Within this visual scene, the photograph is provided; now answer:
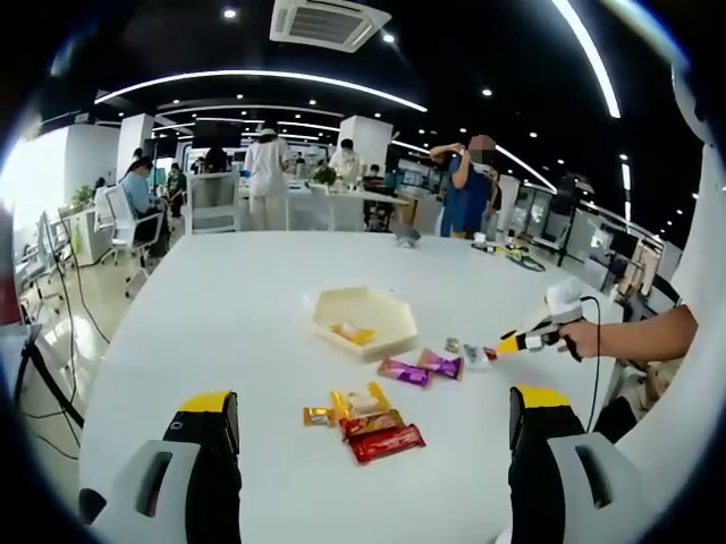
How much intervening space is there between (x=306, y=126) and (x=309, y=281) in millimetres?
6677

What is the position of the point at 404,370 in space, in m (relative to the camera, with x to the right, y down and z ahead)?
(0.057, 0.144, 0.365)

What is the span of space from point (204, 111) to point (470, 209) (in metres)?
6.339

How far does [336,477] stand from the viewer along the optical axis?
0.658 feet

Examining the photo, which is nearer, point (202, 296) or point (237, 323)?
point (237, 323)

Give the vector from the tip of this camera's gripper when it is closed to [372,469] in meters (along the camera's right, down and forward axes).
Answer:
(0.007, 0.171, 0.092)

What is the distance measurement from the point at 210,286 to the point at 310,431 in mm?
447

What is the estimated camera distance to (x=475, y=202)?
1.528 m

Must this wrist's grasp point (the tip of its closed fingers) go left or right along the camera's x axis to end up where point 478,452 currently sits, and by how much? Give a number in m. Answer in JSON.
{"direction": "right", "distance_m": 0.152}

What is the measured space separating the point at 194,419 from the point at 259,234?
0.984m

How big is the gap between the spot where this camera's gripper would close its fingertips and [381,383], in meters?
0.253

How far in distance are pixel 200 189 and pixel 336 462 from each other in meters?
1.983

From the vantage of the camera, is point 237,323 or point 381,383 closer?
point 381,383

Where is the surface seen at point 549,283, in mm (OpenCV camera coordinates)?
(947, 18, 1002)

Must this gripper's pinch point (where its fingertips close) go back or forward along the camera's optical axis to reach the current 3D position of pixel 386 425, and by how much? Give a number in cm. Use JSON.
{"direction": "forward", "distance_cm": 14.2}

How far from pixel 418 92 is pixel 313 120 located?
3299mm

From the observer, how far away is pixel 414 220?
16.153 ft

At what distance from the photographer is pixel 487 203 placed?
156.9cm

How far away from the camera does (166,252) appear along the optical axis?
5.498 ft

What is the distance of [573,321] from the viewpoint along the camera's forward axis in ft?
0.995

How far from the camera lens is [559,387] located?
35.4 cm

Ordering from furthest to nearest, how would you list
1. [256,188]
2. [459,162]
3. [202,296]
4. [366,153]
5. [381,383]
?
[366,153] > [256,188] > [459,162] > [202,296] > [381,383]

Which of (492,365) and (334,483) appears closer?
(334,483)

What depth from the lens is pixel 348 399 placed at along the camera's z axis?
29.6 centimetres

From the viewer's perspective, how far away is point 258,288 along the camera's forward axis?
1.784 ft

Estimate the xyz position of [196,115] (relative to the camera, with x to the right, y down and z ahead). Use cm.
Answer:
(-424.8, -408.4, 368.2)

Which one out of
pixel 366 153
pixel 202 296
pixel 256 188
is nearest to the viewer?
pixel 202 296
